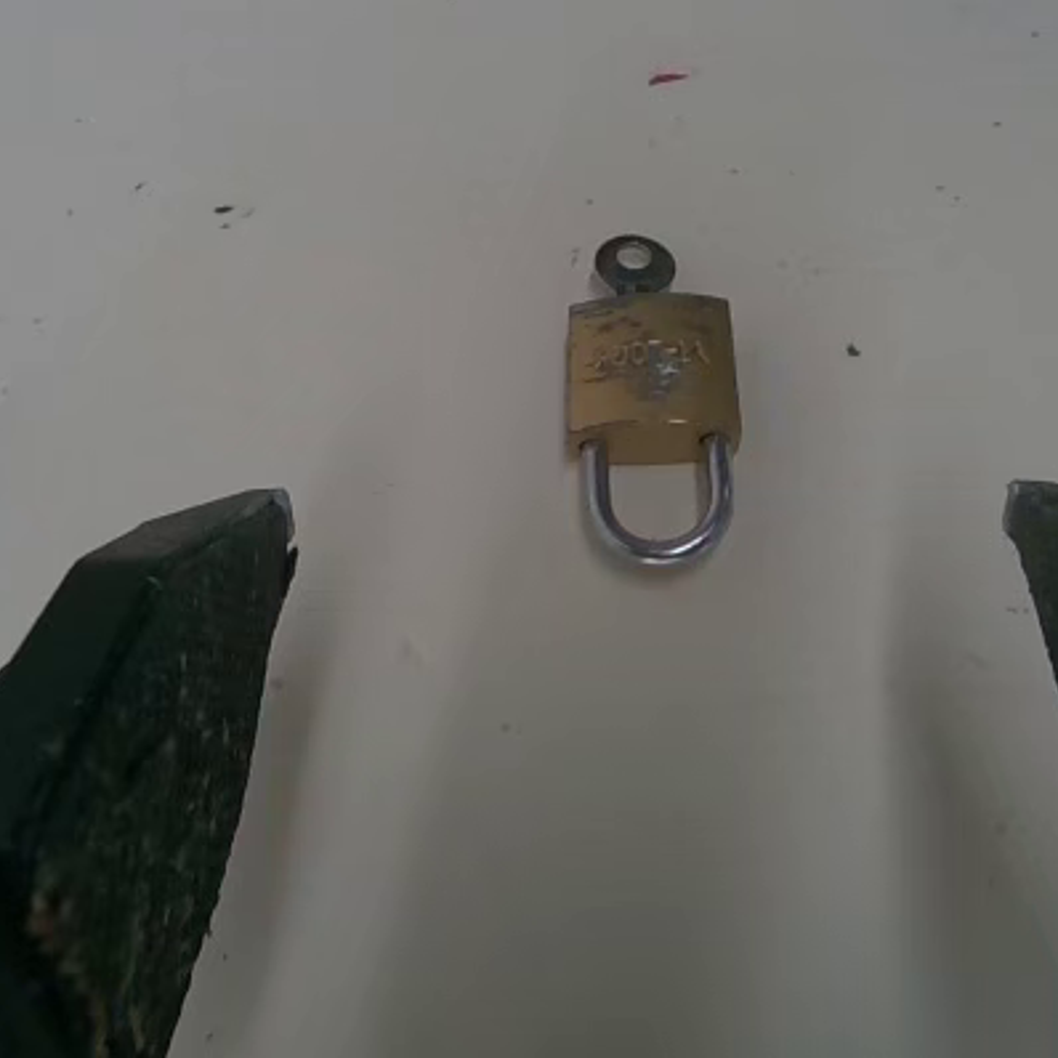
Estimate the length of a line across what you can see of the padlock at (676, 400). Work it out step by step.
True size ≈ 2.3 cm
Edge pixels: (567, 400), (737, 400)
Apparent size = 737 − 567 = 170 px
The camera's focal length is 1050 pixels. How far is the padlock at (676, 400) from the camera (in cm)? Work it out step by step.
Distance = focal length × true size ÷ apparent size = 1050 × 2.3 ÷ 170 = 14.2 cm
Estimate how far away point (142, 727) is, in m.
0.069
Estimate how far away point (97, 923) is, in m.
0.063
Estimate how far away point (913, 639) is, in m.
0.132
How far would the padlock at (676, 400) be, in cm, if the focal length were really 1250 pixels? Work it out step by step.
Distance = focal length × true size ÷ apparent size = 1250 × 2.3 ÷ 170 = 16.9 cm
